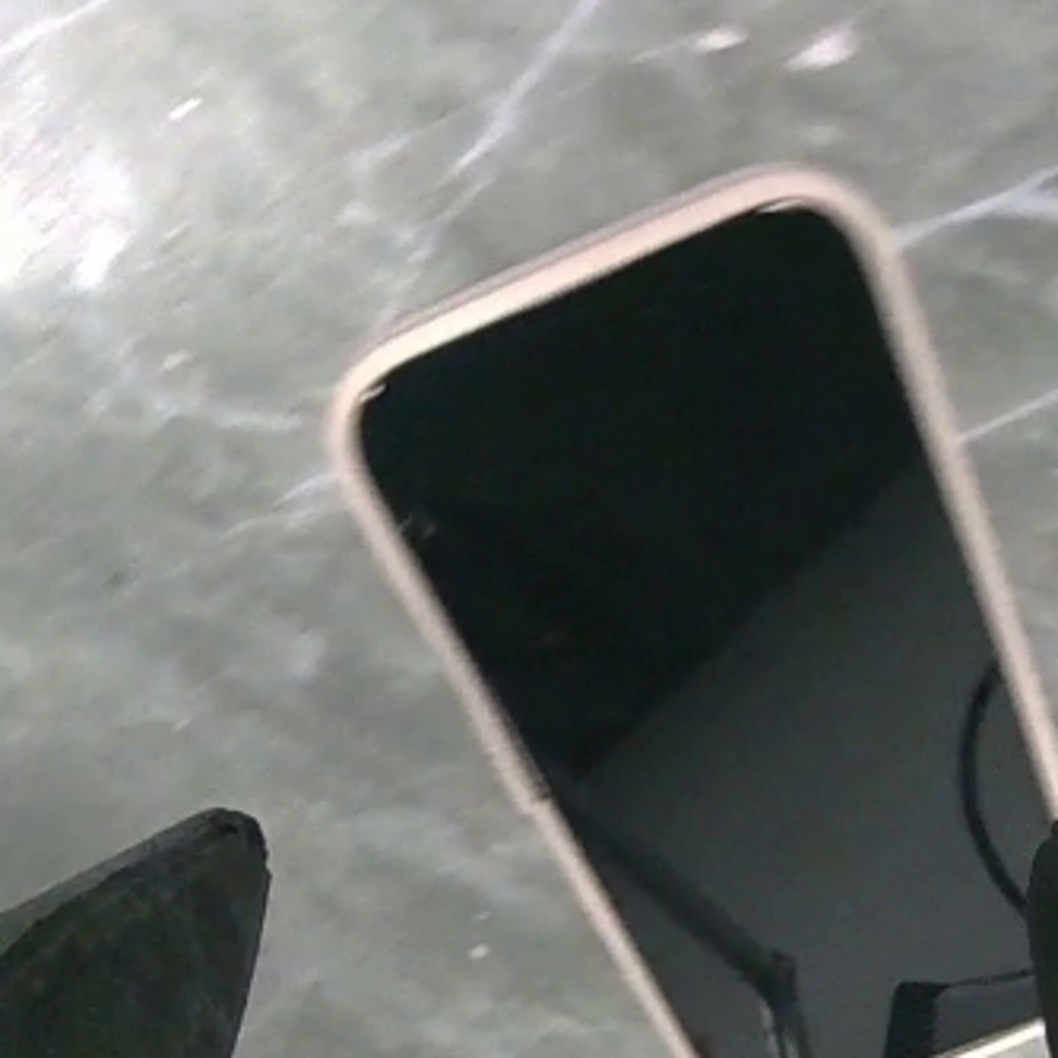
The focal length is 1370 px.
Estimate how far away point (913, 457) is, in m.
0.195
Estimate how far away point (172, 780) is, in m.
0.205
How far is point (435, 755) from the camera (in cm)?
20.9
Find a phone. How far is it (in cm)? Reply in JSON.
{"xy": [647, 441], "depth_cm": 18.8}
